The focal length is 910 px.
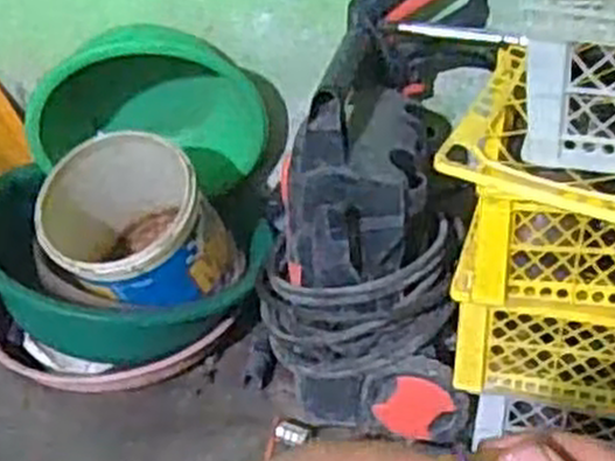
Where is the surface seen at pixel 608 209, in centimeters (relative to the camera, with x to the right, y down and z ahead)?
(24.7, -1.7, 73.5)

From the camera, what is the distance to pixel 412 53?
3.338ft

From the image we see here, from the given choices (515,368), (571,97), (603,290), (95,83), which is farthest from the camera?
(95,83)

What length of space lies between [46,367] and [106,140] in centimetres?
29.7

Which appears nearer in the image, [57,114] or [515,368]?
[515,368]

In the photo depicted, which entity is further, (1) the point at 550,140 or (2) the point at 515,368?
(2) the point at 515,368

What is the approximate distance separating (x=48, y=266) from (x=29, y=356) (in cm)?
16.1

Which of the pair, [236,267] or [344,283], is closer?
[344,283]

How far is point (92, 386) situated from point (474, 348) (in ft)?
1.555

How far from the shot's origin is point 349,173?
86.3 cm

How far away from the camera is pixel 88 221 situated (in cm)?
109.2

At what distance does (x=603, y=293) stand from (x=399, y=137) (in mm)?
264

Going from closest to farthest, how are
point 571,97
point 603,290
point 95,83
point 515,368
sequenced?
point 571,97 < point 603,290 < point 515,368 < point 95,83

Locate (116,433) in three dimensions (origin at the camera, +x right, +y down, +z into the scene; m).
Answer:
(-0.216, 0.230, 1.042)

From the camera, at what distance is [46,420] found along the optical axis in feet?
3.510

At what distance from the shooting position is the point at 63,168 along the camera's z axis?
1048mm

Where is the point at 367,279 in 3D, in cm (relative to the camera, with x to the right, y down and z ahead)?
(6.1, 5.0, 93.2)

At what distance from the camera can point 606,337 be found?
0.850m

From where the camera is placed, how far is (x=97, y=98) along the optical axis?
1085 millimetres

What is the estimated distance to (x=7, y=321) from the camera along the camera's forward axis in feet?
3.776

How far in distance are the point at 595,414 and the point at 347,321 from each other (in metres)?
0.274

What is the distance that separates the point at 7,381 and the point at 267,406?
1.047ft

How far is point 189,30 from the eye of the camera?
1.136 metres
